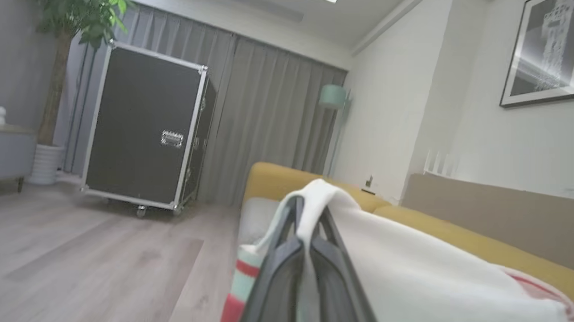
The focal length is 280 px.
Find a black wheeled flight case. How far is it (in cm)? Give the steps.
Position in the image: (145, 130)
Edges: (135, 204), (166, 55)
Size in the image = √((166 - 135)² + (204 - 55)²) = 152 px
True size ≈ 117.7 cm
Distance from the camera = focal length × true size / size in the image = 280 × 117.7 / 152 = 216.8 cm
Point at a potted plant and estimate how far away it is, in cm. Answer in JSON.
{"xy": [70, 5], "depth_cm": 216.4}
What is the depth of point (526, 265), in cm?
73.6
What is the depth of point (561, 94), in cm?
121.4
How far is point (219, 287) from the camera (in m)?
1.506
